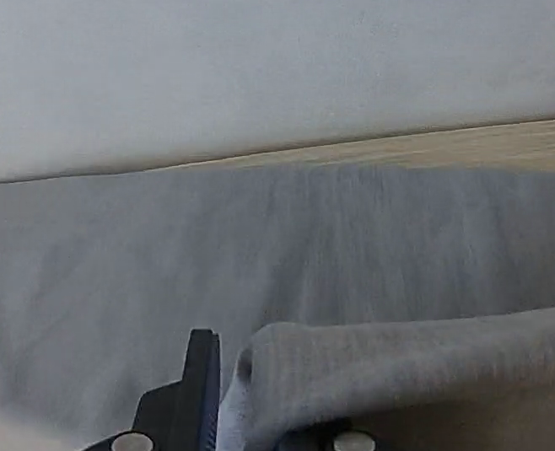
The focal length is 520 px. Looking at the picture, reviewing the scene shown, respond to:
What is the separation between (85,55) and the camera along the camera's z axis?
10.40 inches

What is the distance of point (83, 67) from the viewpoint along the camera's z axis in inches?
10.64

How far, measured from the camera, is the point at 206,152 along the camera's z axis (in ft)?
1.066

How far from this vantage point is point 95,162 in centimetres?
33.0

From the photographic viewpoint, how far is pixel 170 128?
31.0cm

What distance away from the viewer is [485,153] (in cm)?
29.9
